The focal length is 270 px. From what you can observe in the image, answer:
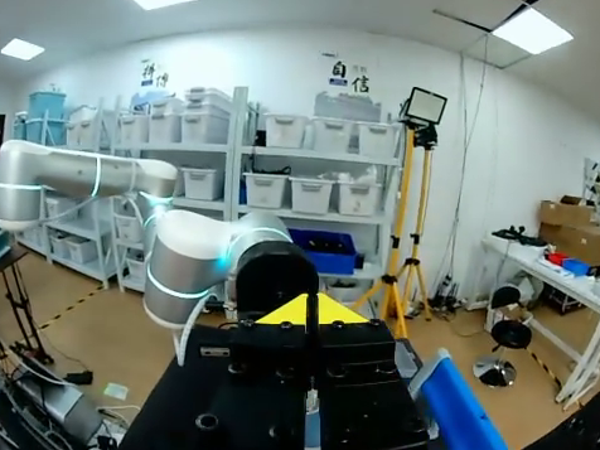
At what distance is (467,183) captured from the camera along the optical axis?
2.230 m

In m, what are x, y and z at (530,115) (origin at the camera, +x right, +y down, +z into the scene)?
(2.662, -1.200, 2.011)

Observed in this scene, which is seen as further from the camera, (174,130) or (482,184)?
(482,184)

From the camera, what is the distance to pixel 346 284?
2318 millimetres

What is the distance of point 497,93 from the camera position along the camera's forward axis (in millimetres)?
2012

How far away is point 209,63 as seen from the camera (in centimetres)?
212.7

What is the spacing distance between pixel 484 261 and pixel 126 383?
3204 mm

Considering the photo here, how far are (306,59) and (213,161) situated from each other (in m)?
1.263

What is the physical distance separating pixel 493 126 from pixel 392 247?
183.0cm

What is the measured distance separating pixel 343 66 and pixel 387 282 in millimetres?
1886

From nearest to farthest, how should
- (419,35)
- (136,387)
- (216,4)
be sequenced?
(136,387)
(216,4)
(419,35)

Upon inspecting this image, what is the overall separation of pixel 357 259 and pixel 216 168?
56.41 inches

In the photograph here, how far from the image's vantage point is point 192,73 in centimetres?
215.3

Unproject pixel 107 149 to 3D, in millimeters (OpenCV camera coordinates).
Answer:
(-1864, -667, 1992)

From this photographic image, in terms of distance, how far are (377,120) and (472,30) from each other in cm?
128.3

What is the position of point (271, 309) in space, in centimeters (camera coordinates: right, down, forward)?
(-2.4, 6.9, 21.0)

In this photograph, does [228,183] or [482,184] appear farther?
[482,184]

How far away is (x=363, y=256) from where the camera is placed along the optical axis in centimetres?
199.1

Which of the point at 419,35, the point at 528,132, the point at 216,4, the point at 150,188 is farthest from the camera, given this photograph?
the point at 528,132

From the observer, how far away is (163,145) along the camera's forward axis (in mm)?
1798

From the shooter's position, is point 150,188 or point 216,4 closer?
point 150,188

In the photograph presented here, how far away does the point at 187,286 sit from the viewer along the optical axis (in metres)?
0.330

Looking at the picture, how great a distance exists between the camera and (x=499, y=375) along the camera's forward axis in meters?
1.241
